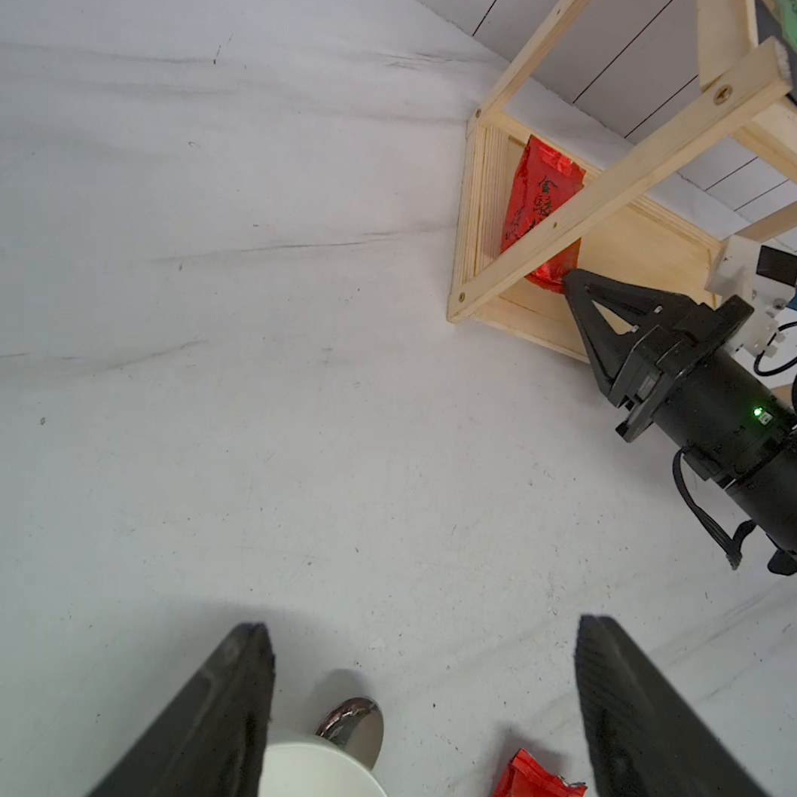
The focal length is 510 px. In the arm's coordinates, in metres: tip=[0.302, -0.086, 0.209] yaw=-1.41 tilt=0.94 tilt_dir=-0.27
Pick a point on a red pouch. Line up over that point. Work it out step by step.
Red pouch: pixel (548, 175)
Going straight down, the gripper lands at: (220, 585)
Error right in the picture ≈ 0.209 m
Error up in the picture ≈ 0.276 m
Picture right, in the arm's axes = (cos(yaw), sin(yaw)) = (cos(-1.41), sin(-1.41)) = (0.160, -0.987)
Picture up, in the arm's axes = (-sin(yaw), cos(yaw)) = (0.987, 0.160)
Move = error right × picture right + error up × picture up = 0.209 × (0.160, -0.987) + 0.276 × (0.987, 0.160) = (0.306, -0.162) m
Target = tip + move = (0.302, -0.086) + (0.306, -0.162) = (0.608, -0.248) m
Distance to move = √(0.306² + (-0.162)²) = 0.346 m
Already lined up (within 0.02 m)? 0.346 ≥ 0.02, so no
